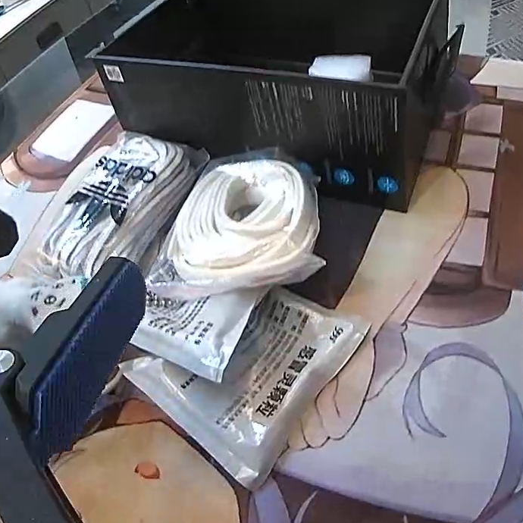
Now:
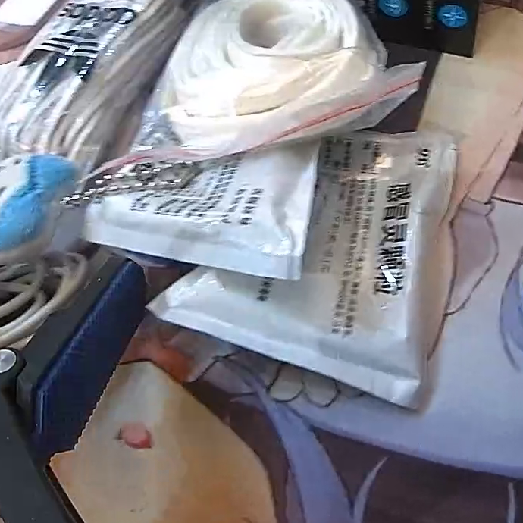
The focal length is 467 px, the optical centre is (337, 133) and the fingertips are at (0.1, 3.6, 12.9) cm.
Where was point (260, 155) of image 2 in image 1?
[220, 298]
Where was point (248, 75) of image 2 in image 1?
[224, 242]
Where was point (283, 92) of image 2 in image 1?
[243, 257]
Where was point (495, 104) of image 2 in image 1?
[416, 253]
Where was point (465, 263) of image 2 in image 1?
[382, 366]
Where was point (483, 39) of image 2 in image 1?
[417, 196]
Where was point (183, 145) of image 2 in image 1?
[179, 283]
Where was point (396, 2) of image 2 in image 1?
[346, 174]
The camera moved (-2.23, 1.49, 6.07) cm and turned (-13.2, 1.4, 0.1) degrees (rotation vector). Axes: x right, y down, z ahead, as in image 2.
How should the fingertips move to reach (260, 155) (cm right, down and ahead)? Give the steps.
In image 1: (220, 298)
Lens distortion: too large to triangulate
Estimated depth ~ 11.4 cm
Right of the camera = (x - centre x) * depth / focal length = (260 - 337) * 11.4 / 467 = -1.9 cm
Down from the camera = (y - centre y) * depth / focal length = (155 - 133) * 11.4 / 467 = 0.5 cm
Offset = (right, down, depth) - fingertips = (-1.9, 0.5, 11.4) - (0.1, 3.6, 12.9) = (-2.0, -3.1, -1.5) cm
Is that point where the fingertips would close? no
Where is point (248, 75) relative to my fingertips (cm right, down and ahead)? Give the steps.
In image 1: (224, 242)
Lens distortion: too large to triangulate
Estimated depth ~ 12.5 cm
Right of the camera = (x - centre x) * depth / focal length = (248 - 337) * 12.5 / 467 = -2.4 cm
Down from the camera = (y - centre y) * depth / focal length = (75 - 133) * 12.5 / 467 = -1.6 cm
Offset = (right, down, depth) - fingertips = (-2.4, -1.6, 12.5) - (0.1, 3.6, 12.9) = (-2.5, -5.2, -0.4) cm
Is that point where the fingertips would close? no
